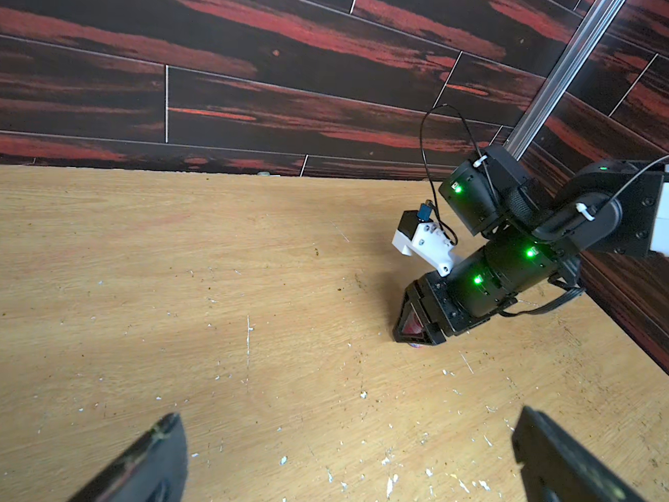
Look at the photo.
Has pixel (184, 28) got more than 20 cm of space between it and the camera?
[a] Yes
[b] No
[a]
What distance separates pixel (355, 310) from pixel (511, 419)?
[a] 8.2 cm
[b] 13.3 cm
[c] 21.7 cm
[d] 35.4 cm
[c]
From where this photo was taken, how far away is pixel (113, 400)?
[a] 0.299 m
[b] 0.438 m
[a]
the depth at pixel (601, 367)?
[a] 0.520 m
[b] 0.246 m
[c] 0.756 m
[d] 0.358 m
[a]
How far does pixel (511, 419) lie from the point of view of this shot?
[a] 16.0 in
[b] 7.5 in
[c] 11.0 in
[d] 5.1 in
[a]
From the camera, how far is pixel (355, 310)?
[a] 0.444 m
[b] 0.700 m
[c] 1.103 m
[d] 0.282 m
[a]
